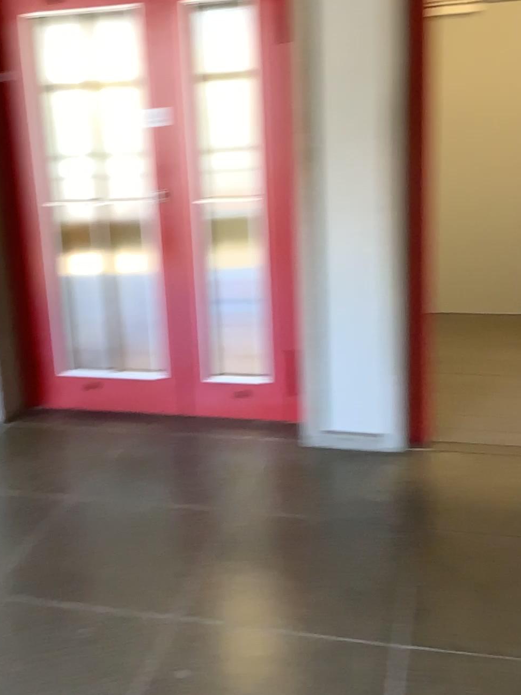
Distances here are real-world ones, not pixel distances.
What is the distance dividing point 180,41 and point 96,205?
34.6 inches

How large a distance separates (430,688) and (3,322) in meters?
2.78

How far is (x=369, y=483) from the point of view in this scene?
11.4 feet

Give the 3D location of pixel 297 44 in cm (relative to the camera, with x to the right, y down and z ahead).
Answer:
(15, -125, 348)

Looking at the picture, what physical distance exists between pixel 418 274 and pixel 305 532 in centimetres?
117

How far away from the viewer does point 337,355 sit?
12.3ft

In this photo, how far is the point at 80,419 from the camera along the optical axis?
4.32m

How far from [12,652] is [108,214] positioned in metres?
2.19

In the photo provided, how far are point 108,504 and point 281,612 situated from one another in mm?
998

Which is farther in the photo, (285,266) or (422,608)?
(285,266)

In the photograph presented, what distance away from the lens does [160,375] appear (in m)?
4.25

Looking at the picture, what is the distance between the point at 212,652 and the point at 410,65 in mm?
2240

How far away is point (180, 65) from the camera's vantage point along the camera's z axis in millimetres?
3753

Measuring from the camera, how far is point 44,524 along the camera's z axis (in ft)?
10.6

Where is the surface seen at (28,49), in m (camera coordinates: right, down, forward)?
(-1.09, -1.40, 3.90)

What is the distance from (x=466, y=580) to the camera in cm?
278

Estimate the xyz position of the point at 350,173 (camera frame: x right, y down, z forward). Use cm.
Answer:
(37, -71, 350)

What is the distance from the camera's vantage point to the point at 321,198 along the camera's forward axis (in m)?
3.55

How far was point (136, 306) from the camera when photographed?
13.7 feet
